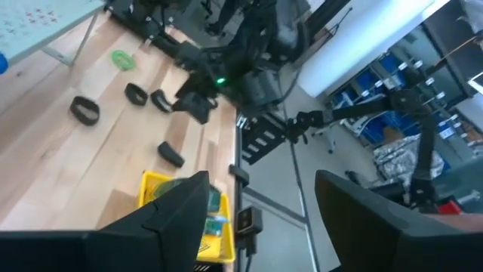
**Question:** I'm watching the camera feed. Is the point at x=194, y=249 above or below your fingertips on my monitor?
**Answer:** Below

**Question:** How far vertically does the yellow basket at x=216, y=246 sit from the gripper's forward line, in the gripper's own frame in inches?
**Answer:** 7.8 inches down

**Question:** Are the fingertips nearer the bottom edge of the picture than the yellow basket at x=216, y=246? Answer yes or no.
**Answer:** No

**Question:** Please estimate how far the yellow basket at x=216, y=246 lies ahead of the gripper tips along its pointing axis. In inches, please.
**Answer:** 6.5 inches

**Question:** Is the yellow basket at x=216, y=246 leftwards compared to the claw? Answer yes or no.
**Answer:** Yes

